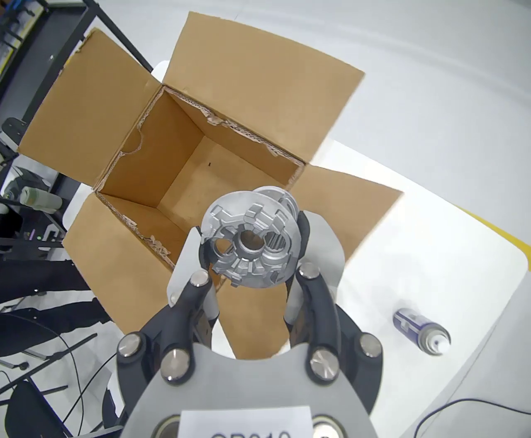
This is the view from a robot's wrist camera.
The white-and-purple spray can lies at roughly 263 mm from the camera.
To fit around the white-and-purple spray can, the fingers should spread 40 mm.
